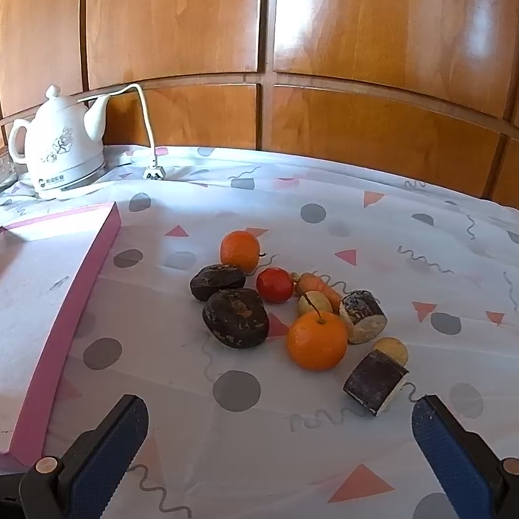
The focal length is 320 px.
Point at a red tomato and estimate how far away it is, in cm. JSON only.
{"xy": [275, 286], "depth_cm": 25.5}
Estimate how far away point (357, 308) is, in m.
0.224
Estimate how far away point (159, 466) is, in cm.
15.2
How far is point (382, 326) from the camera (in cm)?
23.1
